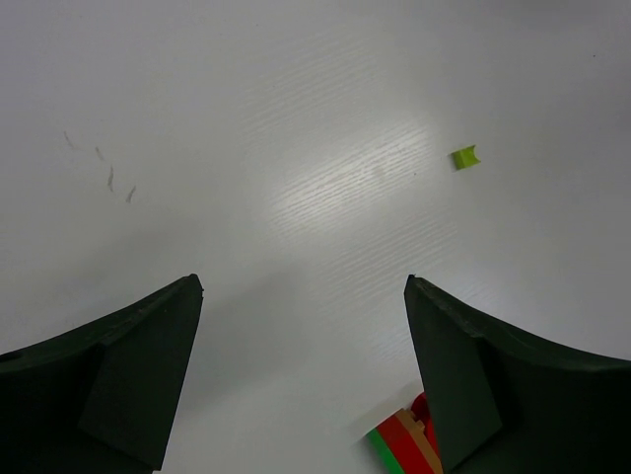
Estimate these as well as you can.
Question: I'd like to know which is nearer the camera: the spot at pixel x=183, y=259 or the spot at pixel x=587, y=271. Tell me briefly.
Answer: The closer one is the spot at pixel x=183, y=259.

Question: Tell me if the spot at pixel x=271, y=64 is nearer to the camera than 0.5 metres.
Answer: Yes.

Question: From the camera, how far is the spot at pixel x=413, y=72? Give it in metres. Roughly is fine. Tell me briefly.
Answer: I'd say 0.32 metres.

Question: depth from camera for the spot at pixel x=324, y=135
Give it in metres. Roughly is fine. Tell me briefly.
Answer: Around 0.31 metres.

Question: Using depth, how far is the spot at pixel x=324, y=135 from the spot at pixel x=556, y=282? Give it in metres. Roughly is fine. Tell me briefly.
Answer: Roughly 0.25 metres.

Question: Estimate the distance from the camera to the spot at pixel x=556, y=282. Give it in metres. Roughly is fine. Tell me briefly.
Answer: It's about 0.35 metres away.

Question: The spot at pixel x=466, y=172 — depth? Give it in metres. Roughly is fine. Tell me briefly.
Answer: Maybe 0.33 metres.

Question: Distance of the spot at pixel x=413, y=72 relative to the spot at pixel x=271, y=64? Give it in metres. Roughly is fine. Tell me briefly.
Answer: Straight line: 0.12 metres.

